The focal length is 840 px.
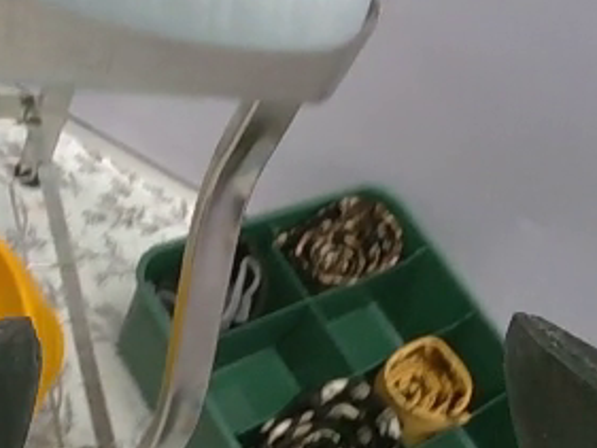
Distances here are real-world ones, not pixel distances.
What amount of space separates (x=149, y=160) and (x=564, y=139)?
12.65 inches

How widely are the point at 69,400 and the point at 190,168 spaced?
231 millimetres

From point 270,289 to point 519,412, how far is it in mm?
438

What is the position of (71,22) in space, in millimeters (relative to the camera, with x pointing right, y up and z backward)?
(-52, 46, -190)

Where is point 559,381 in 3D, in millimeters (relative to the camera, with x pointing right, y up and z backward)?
(37, -23, -121)

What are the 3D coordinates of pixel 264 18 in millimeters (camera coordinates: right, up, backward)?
(-7, 44, -177)

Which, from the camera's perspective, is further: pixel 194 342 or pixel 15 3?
pixel 194 342

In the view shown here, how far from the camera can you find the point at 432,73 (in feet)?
1.944

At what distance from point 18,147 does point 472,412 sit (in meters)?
0.380

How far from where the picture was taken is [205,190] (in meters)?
0.341

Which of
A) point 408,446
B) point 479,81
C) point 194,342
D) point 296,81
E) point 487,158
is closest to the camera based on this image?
point 296,81

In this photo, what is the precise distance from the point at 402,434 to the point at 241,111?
29.7 cm

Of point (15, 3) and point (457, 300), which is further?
point (457, 300)

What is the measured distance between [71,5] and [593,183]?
19.77 inches

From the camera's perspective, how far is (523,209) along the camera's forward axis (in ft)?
2.092

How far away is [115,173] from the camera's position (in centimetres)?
65.0

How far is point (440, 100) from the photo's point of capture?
0.605 meters

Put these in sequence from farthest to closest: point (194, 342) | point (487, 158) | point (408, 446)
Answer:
point (487, 158) → point (408, 446) → point (194, 342)

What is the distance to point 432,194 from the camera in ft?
2.165

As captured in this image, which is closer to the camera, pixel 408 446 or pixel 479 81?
pixel 408 446

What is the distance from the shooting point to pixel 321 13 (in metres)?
0.187

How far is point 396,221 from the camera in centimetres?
63.9

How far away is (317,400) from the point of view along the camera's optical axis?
511mm
